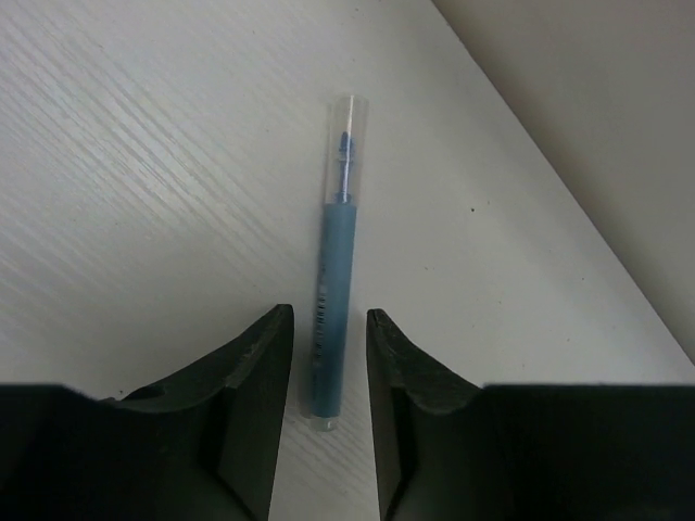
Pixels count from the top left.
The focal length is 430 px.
How long would the thin blue pen be if I held it up to a ruler? Use inches. 4.7
Not the length, the width: how wide is the thin blue pen? Use inches. 0.4
